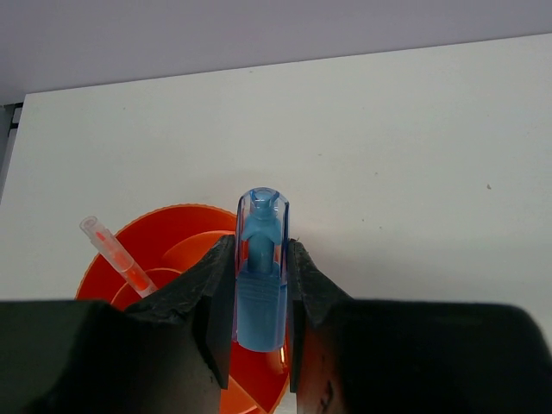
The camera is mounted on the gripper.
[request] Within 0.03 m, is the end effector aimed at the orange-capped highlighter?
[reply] no
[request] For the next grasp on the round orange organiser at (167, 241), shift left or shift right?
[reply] left
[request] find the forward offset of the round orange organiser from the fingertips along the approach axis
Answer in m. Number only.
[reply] 0.065
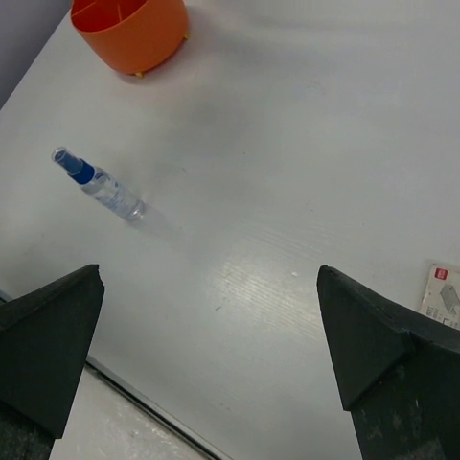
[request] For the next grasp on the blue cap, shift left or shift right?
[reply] left
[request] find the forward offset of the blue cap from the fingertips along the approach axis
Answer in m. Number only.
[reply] 0.198
